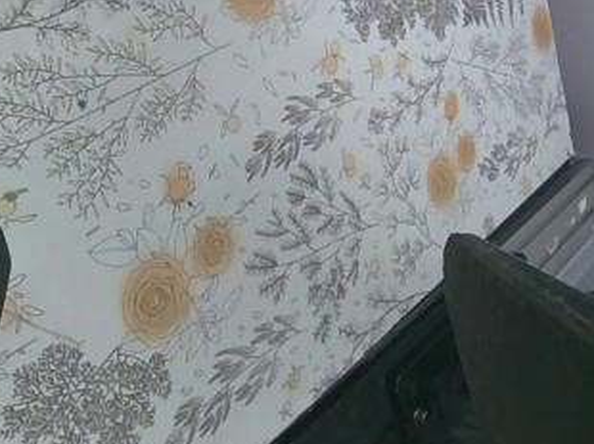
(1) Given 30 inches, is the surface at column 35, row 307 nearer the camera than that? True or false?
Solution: True
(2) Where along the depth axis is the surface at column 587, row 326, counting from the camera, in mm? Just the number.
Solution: 100
